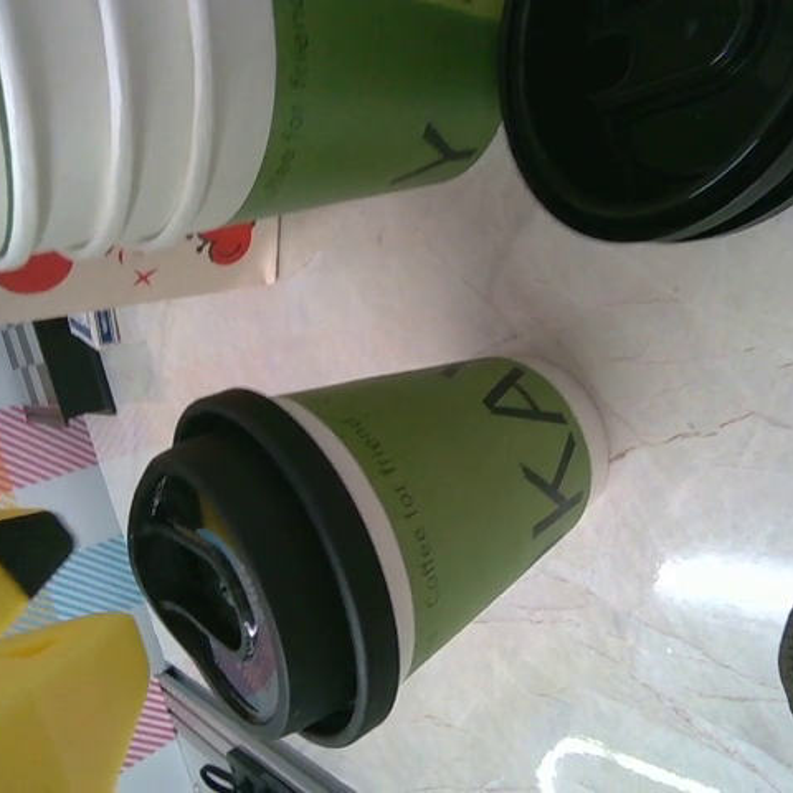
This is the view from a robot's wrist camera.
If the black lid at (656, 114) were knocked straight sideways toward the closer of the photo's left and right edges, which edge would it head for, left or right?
right
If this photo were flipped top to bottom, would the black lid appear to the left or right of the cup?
right
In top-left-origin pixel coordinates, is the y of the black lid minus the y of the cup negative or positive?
negative
